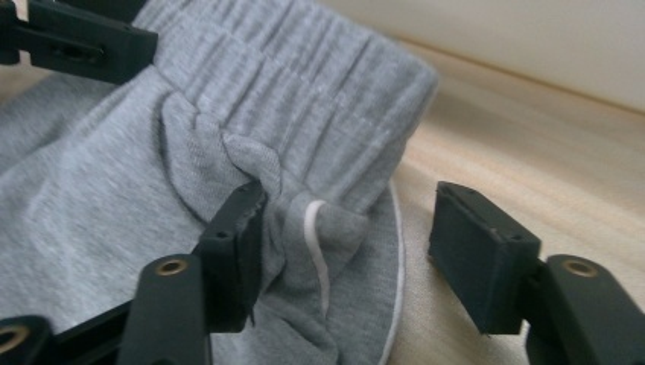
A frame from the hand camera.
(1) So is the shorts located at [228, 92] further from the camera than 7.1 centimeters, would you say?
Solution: yes
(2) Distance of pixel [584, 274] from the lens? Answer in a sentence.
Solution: It's 6.1 centimeters away.
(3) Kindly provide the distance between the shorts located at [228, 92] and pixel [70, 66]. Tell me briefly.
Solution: Close to 5.0 centimeters.
